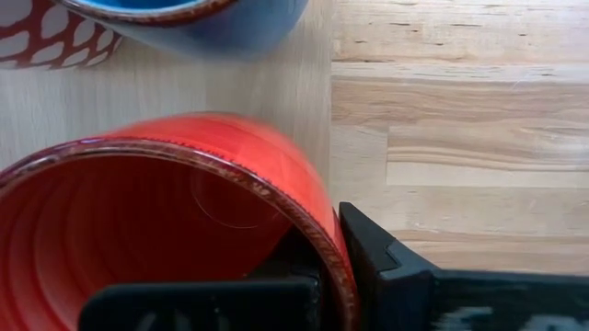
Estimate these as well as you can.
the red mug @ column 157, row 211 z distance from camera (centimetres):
13.6
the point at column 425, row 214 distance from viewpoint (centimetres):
22.8
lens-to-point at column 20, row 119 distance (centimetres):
17.7
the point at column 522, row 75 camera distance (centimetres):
21.1
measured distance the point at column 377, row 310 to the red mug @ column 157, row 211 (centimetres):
11.1
